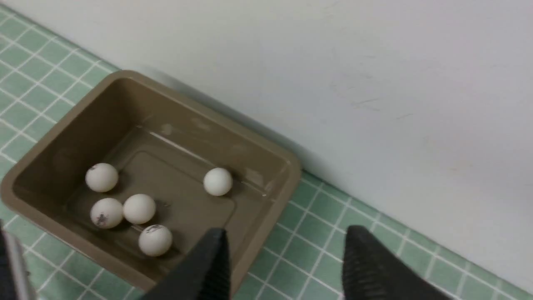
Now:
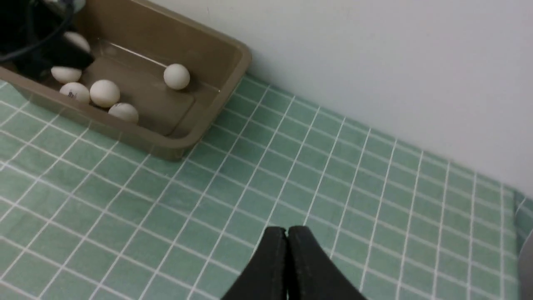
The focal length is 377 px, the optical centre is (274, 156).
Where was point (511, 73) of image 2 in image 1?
out of view
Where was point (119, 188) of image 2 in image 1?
out of view
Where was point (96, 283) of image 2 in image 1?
out of view
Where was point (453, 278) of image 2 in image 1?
out of view
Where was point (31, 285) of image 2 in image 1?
out of view
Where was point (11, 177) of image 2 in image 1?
out of view
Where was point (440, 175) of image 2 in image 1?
out of view
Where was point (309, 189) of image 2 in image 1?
out of view
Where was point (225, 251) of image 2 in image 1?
out of view
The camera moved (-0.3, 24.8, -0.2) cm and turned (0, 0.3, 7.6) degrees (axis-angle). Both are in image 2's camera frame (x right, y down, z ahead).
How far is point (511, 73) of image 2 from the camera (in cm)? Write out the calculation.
Same point in image 1: out of view, so can't triangulate
Depth ≈ 46.2 cm
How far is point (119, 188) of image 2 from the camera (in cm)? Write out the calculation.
Same point in image 1: out of view, so can't triangulate
Depth ≈ 48.0 cm
